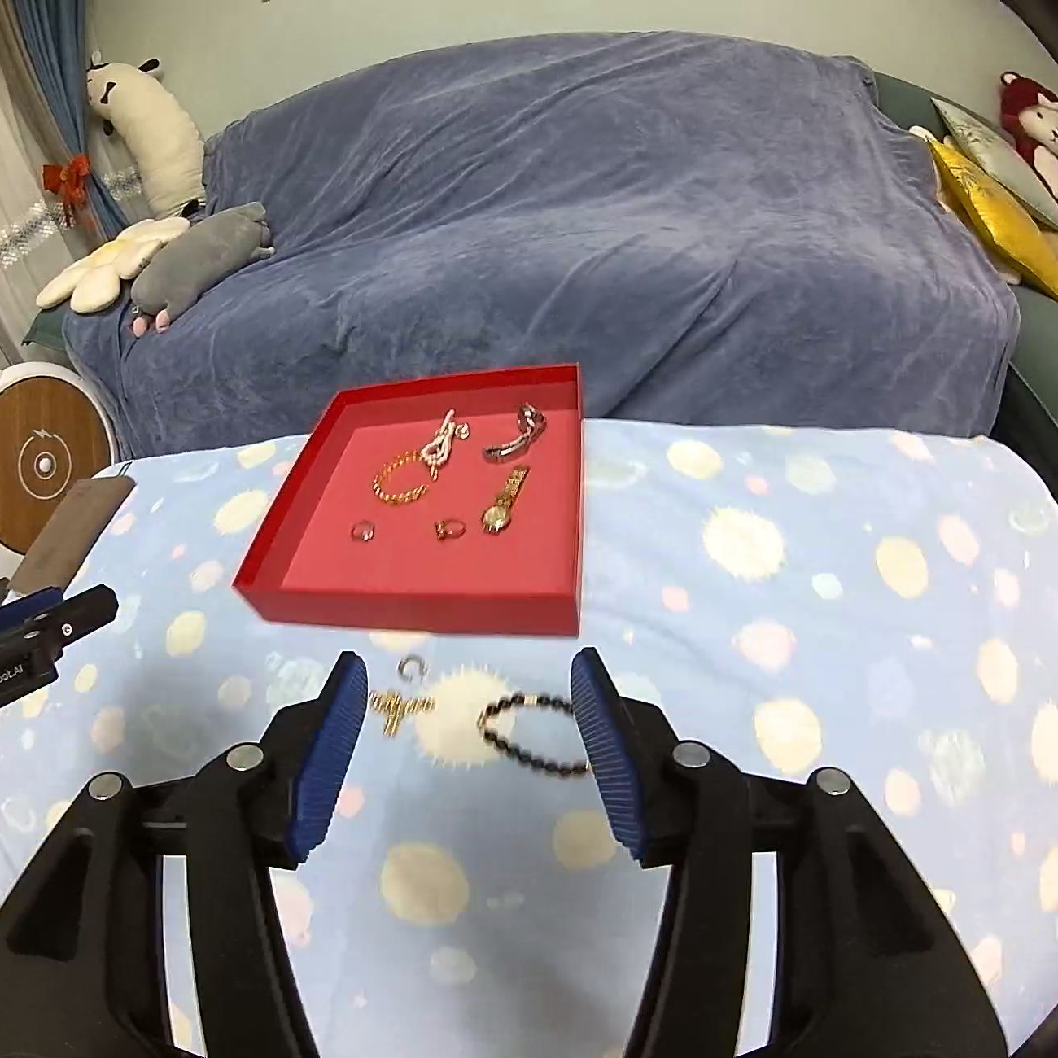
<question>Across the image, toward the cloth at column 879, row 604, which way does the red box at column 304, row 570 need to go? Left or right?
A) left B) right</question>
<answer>B) right</answer>
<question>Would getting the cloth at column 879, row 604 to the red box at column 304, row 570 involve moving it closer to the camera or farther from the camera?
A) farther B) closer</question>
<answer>A) farther</answer>
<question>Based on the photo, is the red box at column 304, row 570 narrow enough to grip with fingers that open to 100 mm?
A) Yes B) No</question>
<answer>B) No</answer>
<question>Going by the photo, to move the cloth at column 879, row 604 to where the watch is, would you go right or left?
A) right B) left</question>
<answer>B) left</answer>
